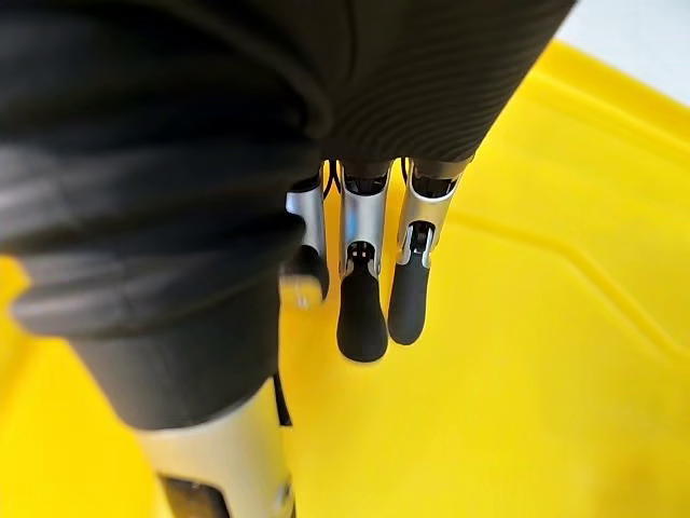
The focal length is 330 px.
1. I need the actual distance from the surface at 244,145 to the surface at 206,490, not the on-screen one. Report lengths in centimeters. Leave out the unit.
6.5
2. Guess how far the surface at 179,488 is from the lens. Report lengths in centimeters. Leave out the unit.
6.5
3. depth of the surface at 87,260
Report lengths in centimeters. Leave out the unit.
4.6
